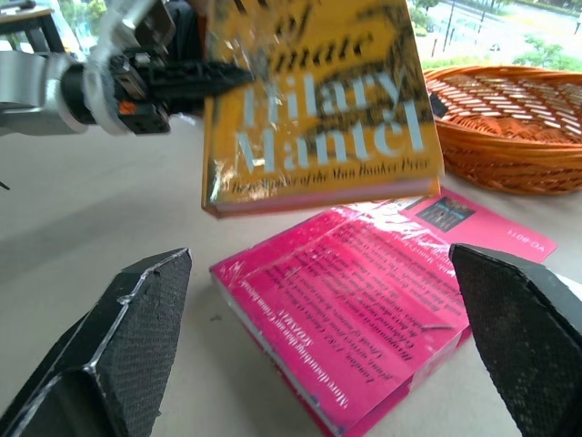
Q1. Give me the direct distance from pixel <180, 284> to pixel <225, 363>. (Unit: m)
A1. 0.166 meters.

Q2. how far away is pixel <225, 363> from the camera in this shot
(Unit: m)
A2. 0.240 meters.

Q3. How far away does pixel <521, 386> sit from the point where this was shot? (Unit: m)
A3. 0.071 meters.

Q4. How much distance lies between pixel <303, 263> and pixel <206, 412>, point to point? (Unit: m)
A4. 0.110 meters.

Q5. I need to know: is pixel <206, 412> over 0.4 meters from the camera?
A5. No.

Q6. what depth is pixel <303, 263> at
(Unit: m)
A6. 0.247 meters.

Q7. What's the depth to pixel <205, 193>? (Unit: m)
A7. 0.226 meters.

